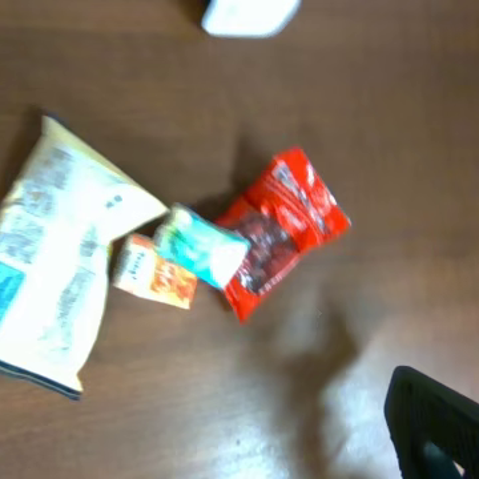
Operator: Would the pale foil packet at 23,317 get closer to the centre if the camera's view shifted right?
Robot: no
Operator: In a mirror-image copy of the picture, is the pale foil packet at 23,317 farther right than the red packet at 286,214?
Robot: yes
